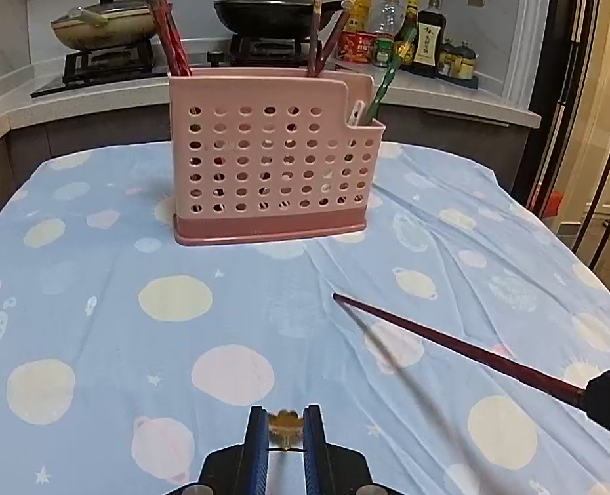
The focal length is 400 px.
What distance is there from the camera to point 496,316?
306 millimetres

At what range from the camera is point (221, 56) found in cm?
84.8

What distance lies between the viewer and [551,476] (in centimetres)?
18.3

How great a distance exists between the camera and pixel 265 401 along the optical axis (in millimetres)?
216

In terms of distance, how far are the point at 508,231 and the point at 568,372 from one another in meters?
0.22

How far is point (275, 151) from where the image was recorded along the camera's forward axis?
321 mm

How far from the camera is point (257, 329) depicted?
0.27 meters

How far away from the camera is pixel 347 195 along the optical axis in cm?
37.4

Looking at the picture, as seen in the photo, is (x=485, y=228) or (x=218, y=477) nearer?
(x=218, y=477)

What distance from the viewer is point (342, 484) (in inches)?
3.07

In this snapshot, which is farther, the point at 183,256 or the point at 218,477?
the point at 183,256

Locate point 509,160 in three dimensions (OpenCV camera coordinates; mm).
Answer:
(596, -275, 1065)

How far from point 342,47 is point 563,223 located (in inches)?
71.10

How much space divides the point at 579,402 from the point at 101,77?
3.264ft

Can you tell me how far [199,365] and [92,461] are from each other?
89 mm

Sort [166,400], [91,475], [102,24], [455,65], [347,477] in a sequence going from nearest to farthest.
[347,477], [91,475], [166,400], [102,24], [455,65]

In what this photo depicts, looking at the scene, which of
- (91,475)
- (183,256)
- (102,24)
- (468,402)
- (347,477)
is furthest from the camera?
(102,24)

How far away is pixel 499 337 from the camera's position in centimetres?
28.4

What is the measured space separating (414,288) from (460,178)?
1.044 ft

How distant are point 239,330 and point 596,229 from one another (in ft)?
9.69

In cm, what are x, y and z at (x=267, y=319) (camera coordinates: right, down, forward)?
(-2.5, 4.9, 27.4)

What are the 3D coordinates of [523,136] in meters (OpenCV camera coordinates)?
(0.629, -0.345, 1.026)

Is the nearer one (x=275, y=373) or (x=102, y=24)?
(x=275, y=373)
